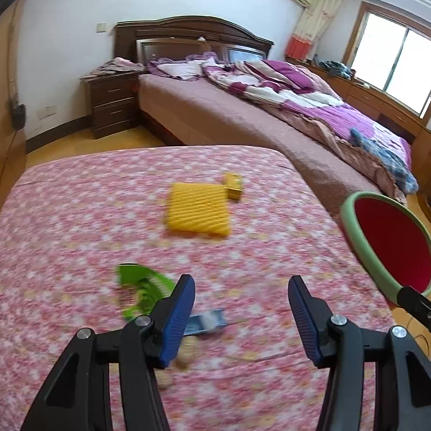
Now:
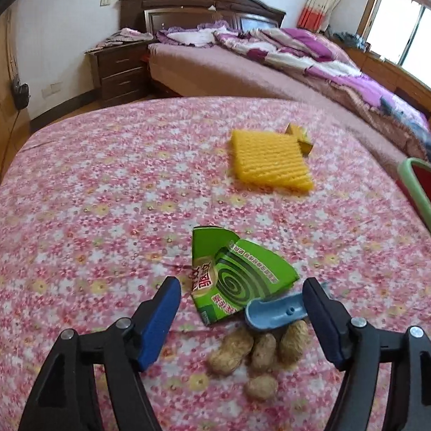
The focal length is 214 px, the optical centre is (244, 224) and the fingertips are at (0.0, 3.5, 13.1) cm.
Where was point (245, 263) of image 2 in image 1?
[158, 290]
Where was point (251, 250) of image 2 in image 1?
[166, 282]
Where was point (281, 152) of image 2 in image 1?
[207, 202]
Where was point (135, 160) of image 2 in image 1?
[99, 207]
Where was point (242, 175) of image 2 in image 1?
[170, 224]
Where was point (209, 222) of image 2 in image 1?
[141, 259]
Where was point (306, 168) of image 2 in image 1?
[230, 215]
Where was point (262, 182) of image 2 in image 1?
[185, 229]
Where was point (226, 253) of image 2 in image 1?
[147, 282]
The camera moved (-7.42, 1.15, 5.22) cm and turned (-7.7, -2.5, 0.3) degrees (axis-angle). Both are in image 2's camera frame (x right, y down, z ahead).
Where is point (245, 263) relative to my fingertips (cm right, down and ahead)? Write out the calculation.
In image 1: (158, 290)
Lens distortion: too large to triangulate
Estimated depth ≈ 14.1 cm
Right of the camera = (x − centre x) × depth ÷ focal length = (245 − 244) × 14.1 ÷ 214 = 0.1 cm
Down from the camera = (y − centre y) × depth ÷ focal length = (263 − 224) × 14.1 ÷ 214 = 2.6 cm
From the fingertips = (right, down, depth) − fingertips = (0.1, 2.6, 14.1) − (0.0, 3.5, 13.1) = (0.1, -0.9, 1.0) cm
Between the fingers? maybe
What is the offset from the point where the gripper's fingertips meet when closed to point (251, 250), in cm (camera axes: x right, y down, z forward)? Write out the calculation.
In image 1: (166, 282)
Lens distortion: too large to triangulate
Estimated depth ≈ 14.8 cm
Right of the camera = (x − centre x) × depth ÷ focal length = (251 − 244) × 14.8 ÷ 214 = 0.5 cm
Down from the camera = (y − centre y) × depth ÷ focal length = (250 − 224) × 14.8 ÷ 214 = 1.8 cm
From the fingertips = (right, down, depth) − fingertips = (0.5, 1.8, 14.8) − (0.0, 3.5, 13.1) = (0.5, -1.7, 1.7) cm
Between the fingers? no
